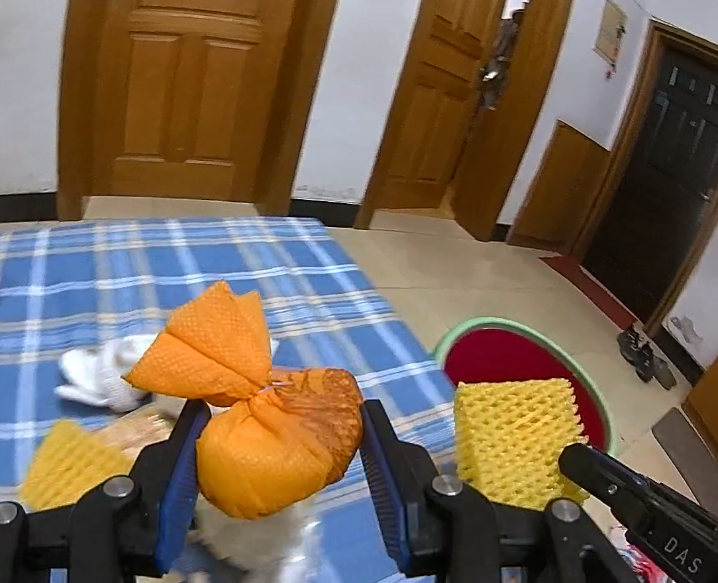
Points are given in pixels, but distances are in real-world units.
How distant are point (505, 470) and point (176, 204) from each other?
1.772m

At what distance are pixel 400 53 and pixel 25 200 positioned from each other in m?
1.641

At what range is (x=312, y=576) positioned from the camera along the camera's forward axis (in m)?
0.181

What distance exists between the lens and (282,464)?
94mm

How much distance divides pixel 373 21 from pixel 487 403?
162.6 cm

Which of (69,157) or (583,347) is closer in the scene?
(69,157)

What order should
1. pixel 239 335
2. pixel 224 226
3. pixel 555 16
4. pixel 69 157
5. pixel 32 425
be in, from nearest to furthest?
pixel 239 335
pixel 32 425
pixel 224 226
pixel 69 157
pixel 555 16

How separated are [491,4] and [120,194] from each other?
2.301 m

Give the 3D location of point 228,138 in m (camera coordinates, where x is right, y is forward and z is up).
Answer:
(-0.554, 1.646, 0.684)

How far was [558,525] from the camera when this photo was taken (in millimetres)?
61

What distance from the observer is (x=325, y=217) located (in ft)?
6.103

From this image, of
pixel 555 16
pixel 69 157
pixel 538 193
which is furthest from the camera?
pixel 538 193

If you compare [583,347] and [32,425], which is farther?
[583,347]

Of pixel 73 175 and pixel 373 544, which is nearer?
pixel 373 544

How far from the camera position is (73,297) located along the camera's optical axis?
0.932 ft

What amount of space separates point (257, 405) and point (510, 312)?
183.4 cm

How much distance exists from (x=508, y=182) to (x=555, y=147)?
425mm

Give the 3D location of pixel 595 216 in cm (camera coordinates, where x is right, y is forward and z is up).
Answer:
(180.3, 266.0, 56.0)

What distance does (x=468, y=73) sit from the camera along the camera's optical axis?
2113 mm

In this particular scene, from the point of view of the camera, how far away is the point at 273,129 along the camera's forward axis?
1638 millimetres

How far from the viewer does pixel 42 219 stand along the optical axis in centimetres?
123.2

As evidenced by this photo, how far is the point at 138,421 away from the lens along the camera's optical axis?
203mm

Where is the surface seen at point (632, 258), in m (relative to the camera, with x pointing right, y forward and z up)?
(2.003, 2.465, 0.250)
